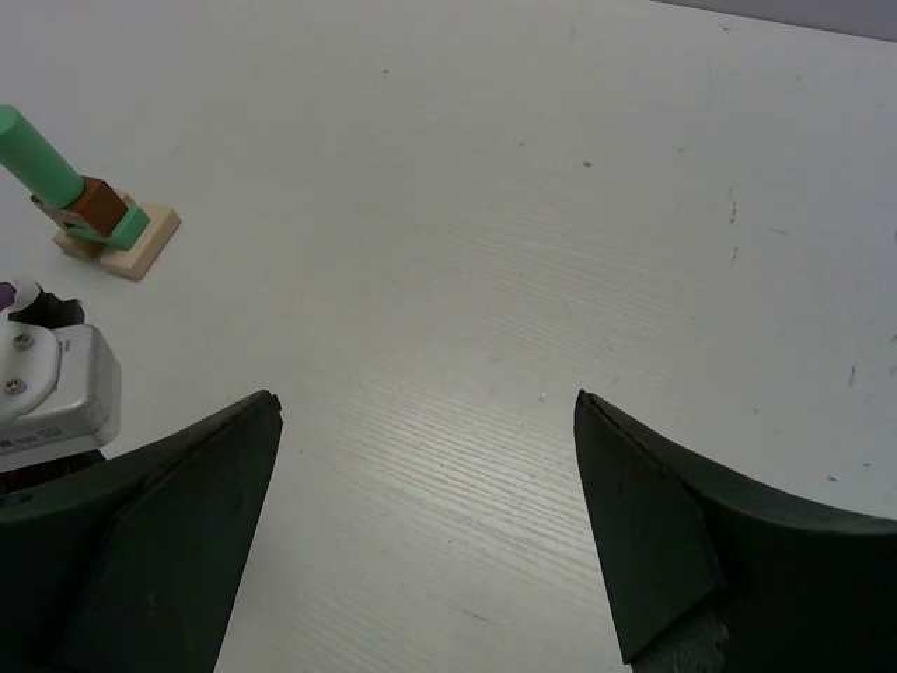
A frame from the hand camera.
If a wipe transition reveals the image starting from the right edge, is the gripper revealed before or after the small block @ 132,262?
A: before B: after
Answer: A
Would cropping away the right half of this picture keep the small block @ 132,262 in view?
A: yes B: no
Answer: A
If the right half of the photo were blacked out, could you still see the round mint-green block @ 30,157?
A: yes B: no
Answer: A
